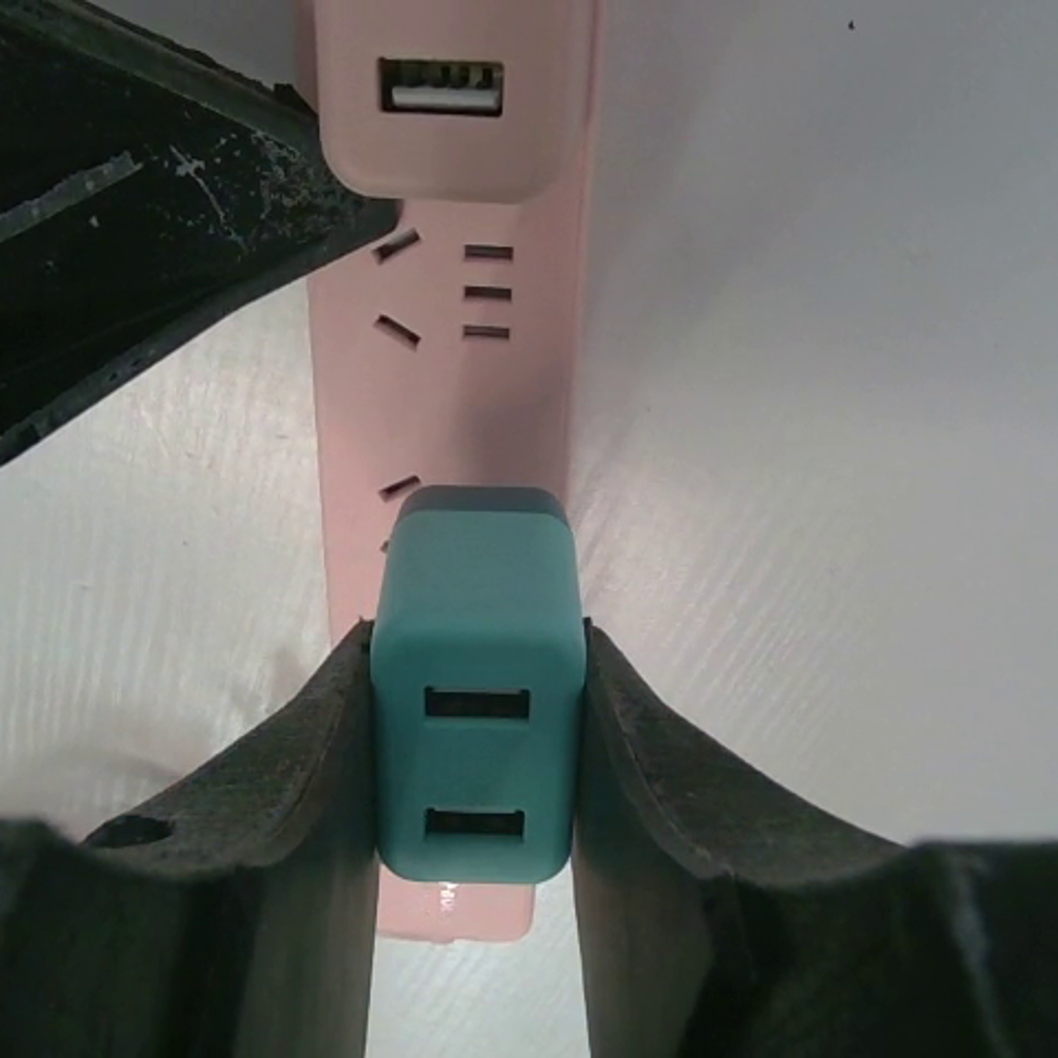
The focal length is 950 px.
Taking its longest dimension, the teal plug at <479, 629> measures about fifty-seven millimetres.
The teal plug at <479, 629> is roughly twenty-five millimetres across.
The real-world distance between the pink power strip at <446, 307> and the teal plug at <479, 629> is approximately sixty millimetres.
